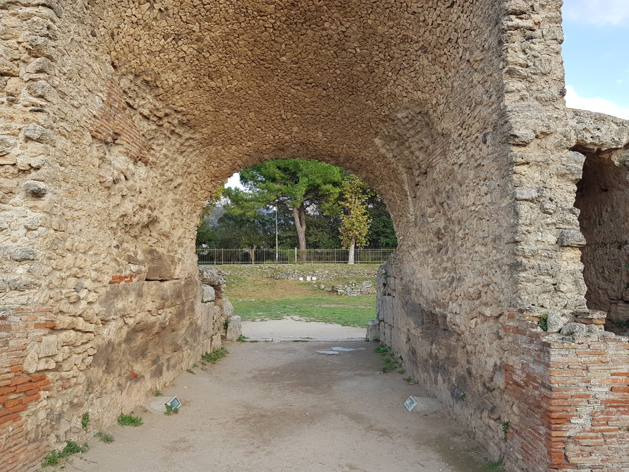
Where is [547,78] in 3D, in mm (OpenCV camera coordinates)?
(2147, -1457, 3936)

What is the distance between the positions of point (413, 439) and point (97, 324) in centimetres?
349

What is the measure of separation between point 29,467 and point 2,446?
0.38m

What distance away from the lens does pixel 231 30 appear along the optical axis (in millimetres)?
5273

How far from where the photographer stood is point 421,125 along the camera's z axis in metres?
5.76

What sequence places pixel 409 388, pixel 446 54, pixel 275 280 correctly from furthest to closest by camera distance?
pixel 275 280 → pixel 409 388 → pixel 446 54

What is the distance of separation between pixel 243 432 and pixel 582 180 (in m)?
5.11

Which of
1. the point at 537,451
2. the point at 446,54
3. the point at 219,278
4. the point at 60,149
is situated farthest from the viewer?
the point at 219,278

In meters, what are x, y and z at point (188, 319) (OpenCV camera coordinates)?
(-2.05, 1.35, 6.92)

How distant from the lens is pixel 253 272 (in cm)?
2272

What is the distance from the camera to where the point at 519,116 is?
149 inches

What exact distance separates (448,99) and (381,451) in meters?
3.93

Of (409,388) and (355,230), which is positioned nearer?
(409,388)

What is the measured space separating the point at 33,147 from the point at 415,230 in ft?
16.8

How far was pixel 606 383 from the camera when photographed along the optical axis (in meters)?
3.11

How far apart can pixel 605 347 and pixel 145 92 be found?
17.7 feet

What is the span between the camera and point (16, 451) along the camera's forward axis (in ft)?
10.5

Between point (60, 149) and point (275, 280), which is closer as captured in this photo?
point (60, 149)

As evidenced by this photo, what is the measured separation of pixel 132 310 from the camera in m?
5.11

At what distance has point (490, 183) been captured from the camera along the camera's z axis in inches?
164

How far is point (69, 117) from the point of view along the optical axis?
3.96 m

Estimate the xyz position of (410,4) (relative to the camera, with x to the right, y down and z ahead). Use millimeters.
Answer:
(1111, -2671, 4922)

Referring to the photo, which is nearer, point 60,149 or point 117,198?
point 60,149
